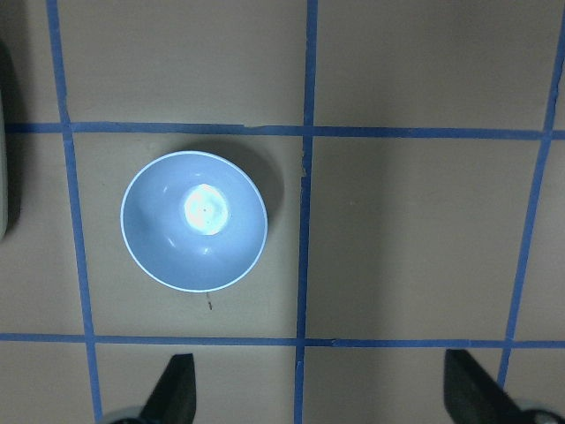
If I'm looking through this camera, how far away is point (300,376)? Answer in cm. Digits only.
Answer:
48.4
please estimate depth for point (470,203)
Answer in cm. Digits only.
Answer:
43.0
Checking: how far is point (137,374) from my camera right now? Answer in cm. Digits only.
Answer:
48.3
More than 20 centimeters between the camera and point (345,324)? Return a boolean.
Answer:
True
